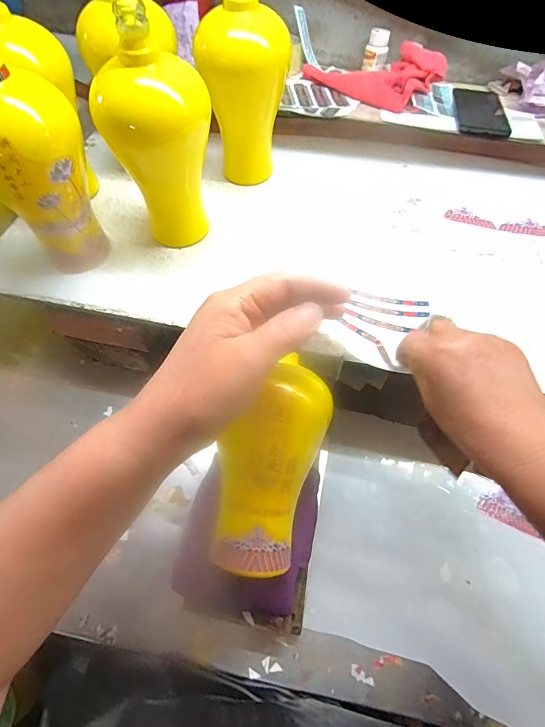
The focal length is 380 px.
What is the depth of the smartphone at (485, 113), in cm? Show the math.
Edges: (454, 118), (507, 118)
Real size parallel to the image plane ≈ 8.5 cm
Size in the image = 507 − 454 = 53 px
Depth = focal length × real size ÷ size in the image = 380 × 8.5 ÷ 53 = 60.9 cm
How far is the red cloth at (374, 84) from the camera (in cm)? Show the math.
Edges: (314, 83), (442, 53)
Real size parallel to the image plane ≈ 21.6 cm
Size in the image = √((442 − 314)² + (83 − 53)²) = 131 px
Depth = focal length × real size ÷ size in the image = 380 × 21.6 ÷ 131 = 62.7 cm
